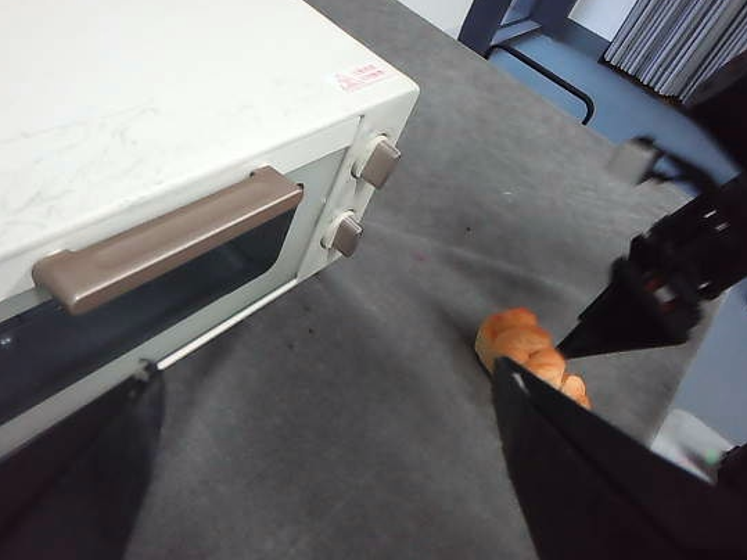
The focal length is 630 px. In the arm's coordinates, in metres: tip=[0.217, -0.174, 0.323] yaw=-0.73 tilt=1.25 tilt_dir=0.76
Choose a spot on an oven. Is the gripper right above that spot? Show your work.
Oven: pixel (86, 144)
Going straight down, the gripper lands: below the image
Offset right in the image ≈ -0.099 m
Offset up in the image ≈ 0.178 m
Image right, in the arm's axes = (cos(yaw), sin(yaw)) = (cos(-0.73), sin(-0.73)) = (0.745, -0.667)
Image up, in the arm's axes = (-sin(yaw), cos(yaw)) = (0.667, 0.745)
Move = offset right · image right + offset up · image up = -0.099 · (0.745, -0.667) + 0.178 · (0.667, 0.745) = (0.045, 0.199) m
New position = tip + move = (0.217, -0.174) + (0.045, 0.199) = (0.262, 0.025) m
Distance to move = √(0.045² + 0.199²) = 0.204 m
Lined up (within 0.02 m)? 0.204 ≥ 0.02, so no
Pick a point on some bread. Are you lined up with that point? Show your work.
Bread: pixel (528, 350)
Going straight down, the gripper lands: below the image
Offset right in the image ≈ 0.218 m
Offset up in the image ≈ 0.250 m
Image right, in the arm's axes = (cos(yaw), sin(yaw)) = (cos(-0.73), sin(-0.73)) = (0.745, -0.667)
Image up, in the arm's axes = (-sin(yaw), cos(yaw)) = (0.667, 0.745)
Move = offset right · image right + offset up · image up = 0.218 · (0.745, -0.667) + 0.250 · (0.667, 0.745) = (0.329, 0.041) m
New position = tip + move = (0.217, -0.174) + (0.329, 0.041) = (0.546, -0.133) m
Distance to move = √(0.329² + 0.041²) = 0.332 m
Lined up (within 0.02 m)? 0.332 ≥ 0.02, so no
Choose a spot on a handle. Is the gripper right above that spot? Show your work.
Handle: pixel (169, 240)
Going straight down, the gripper lands: below the image
Offset right in the image ≈ -0.052 m
Offset up in the image ≈ 0.141 m
Image right, in the arm's axes = (cos(yaw), sin(yaw)) = (cos(-0.73), sin(-0.73)) = (0.745, -0.667)
Image up, in the arm's axes = (-sin(yaw), cos(yaw)) = (0.667, 0.745)
Move = offset right · image right + offset up · image up = -0.052 · (0.745, -0.667) + 0.141 · (0.667, 0.745) = (0.055, 0.140) m
New position = tip + move = (0.217, -0.174) + (0.055, 0.140) = (0.272, -0.034) m
Distance to move = √(0.055² + 0.140²) = 0.150 m
Lined up (within 0.02 m)? 0.150 ≥ 0.02, so no
